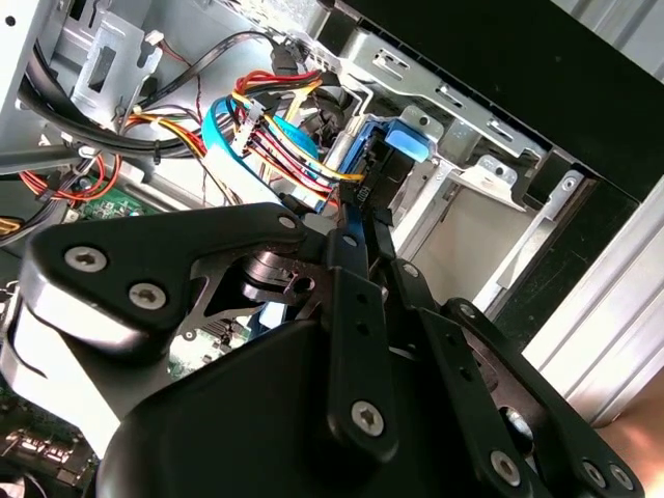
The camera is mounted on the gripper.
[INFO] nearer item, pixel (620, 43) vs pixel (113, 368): Pixel (113, 368).
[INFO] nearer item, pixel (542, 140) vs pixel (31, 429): Pixel (542, 140).
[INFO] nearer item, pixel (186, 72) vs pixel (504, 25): Pixel (504, 25).
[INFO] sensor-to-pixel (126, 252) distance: 7.5 cm.
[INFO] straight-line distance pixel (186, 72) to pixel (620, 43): 31.3 cm.
